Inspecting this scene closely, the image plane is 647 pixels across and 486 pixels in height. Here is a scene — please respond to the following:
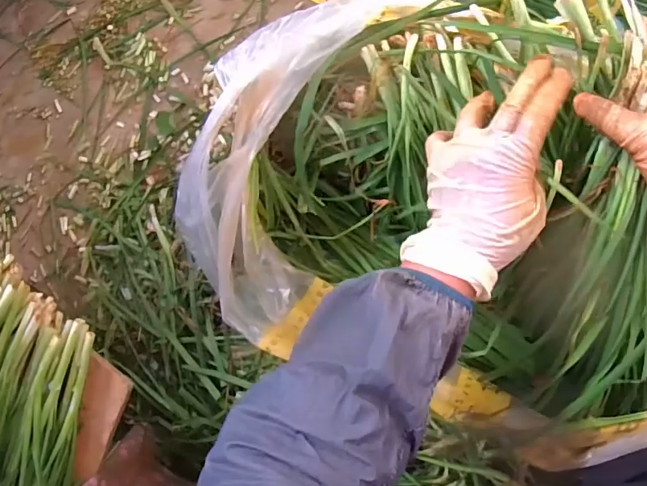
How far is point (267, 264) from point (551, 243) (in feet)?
0.779

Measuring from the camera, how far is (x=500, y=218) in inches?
11.07

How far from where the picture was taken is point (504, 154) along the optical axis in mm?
287

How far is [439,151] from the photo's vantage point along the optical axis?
0.327 m

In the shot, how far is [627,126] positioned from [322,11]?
26.4cm

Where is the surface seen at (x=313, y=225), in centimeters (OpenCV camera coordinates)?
(-0.9, -1.7, 47.6)

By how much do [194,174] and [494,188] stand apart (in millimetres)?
262

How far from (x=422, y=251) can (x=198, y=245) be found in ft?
0.820

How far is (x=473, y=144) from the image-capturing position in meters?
0.305

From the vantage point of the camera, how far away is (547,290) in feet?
1.137

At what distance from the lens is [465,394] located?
404 mm

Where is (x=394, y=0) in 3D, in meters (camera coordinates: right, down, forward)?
(0.048, -0.206, 0.385)

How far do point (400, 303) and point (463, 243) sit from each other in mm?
57

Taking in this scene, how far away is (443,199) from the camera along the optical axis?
0.310m

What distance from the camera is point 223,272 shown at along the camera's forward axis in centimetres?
45.1

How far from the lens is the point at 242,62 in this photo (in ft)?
1.305

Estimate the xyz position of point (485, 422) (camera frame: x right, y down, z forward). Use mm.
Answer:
(138, 162, 405)
